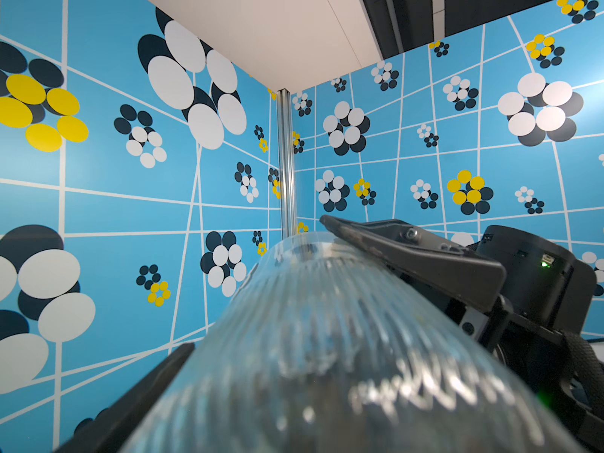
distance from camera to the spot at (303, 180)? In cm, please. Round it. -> 77 centimeters
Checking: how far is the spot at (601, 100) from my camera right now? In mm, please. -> 447 millimeters
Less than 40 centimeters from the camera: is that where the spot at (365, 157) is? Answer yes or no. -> No
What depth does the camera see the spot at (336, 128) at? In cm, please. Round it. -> 71 centimeters
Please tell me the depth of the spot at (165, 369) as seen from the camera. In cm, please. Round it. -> 8 centimeters
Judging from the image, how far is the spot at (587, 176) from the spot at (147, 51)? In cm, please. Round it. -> 85 centimeters
